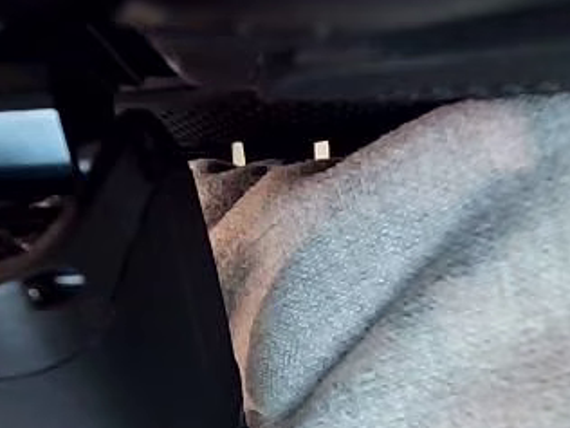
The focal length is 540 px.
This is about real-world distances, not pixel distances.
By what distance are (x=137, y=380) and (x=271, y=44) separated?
1.47 inches

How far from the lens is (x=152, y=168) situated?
0.062m

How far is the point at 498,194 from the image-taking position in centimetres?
7.0

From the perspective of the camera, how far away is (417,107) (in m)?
0.079

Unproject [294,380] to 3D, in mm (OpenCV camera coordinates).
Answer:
(2, 24, 78)

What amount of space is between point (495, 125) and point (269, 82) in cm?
3.0

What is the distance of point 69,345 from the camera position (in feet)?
0.161

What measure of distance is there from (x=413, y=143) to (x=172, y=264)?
0.035 m

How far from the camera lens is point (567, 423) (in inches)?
2.41

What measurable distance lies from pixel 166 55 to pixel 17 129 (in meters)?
0.017

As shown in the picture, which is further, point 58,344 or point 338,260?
point 338,260

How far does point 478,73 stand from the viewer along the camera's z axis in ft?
0.205

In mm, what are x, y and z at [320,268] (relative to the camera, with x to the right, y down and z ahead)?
(5, 8, 75)

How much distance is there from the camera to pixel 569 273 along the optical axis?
0.065 meters

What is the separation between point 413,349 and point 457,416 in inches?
0.40

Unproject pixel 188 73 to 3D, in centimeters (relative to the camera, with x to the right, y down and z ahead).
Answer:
(-1.1, -1.6, 6.5)

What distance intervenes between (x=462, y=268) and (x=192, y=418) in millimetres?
39

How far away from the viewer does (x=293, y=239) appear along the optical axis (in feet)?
0.258

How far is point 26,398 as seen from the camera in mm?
52

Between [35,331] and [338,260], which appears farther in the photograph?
[338,260]

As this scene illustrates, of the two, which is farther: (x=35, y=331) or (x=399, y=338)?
(x=399, y=338)
